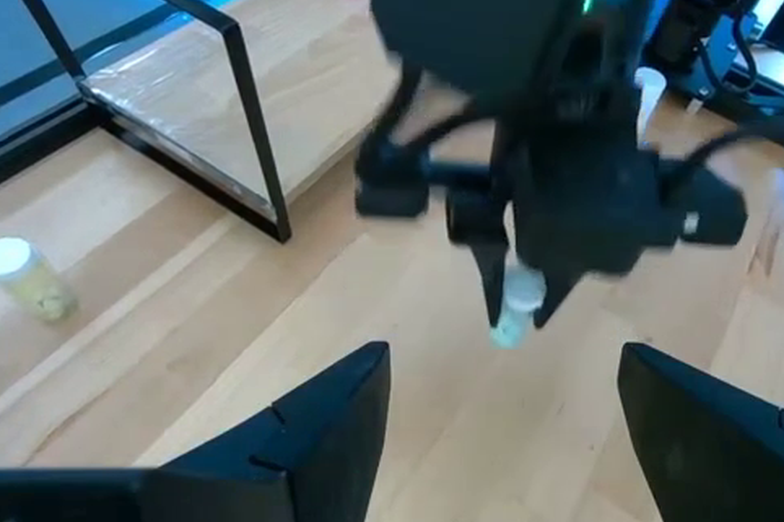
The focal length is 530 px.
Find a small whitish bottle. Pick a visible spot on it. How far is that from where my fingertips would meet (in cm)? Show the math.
Where the fingertips would meet: at (504, 374), depth: about 11.0 cm
Small whitish bottle: at (12, 262), depth: about 29.9 cm
Forward = object depth - fingertip depth = 29.9 - 11.0 = 18.9 cm
Right of the fingertips: about -26.4 cm
Down from the fingertips: about -3.0 cm
Straight-line distance = sqrt(forward^2 + right^2 + down^2) = sqrt(18.9^2 + (-26.4)^2 + (-3.0)^2) = 32.6 cm
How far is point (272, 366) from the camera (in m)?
0.351
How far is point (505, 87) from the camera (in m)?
0.156
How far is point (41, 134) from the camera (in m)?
0.406
